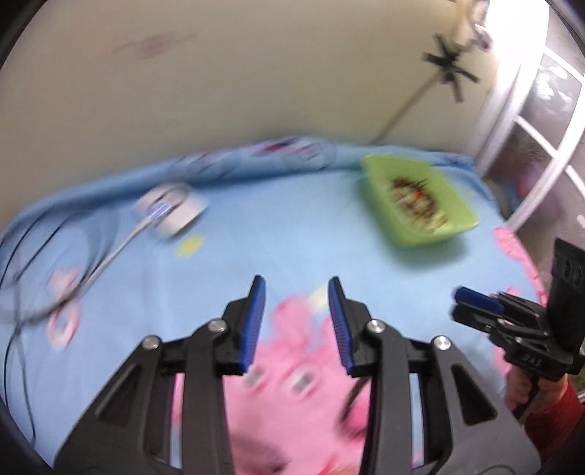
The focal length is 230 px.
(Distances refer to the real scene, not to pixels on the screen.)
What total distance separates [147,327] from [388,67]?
480 millimetres

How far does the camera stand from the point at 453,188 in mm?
325

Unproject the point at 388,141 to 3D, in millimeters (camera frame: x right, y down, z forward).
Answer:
(190, -184, 406)

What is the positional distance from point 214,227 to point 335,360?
0.203 meters

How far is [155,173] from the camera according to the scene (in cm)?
26.2

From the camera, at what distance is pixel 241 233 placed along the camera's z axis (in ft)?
0.871

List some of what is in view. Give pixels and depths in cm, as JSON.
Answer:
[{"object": "blue sheet", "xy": [292, 234], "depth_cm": 27.6}, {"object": "light green tray", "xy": [458, 219], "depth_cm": 31.3}]

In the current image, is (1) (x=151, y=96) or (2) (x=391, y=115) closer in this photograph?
(1) (x=151, y=96)

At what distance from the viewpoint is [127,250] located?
224 millimetres

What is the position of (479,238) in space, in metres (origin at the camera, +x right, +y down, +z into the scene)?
(0.358, 0.011, 0.330)

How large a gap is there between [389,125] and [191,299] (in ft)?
1.421

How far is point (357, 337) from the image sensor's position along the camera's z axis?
73 millimetres

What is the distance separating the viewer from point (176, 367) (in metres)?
0.061

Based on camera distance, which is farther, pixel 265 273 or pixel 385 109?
pixel 385 109

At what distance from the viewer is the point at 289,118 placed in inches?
12.04

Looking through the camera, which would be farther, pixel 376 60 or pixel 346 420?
pixel 376 60

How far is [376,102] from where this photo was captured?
32.6 cm

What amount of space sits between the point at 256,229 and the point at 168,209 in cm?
12.0
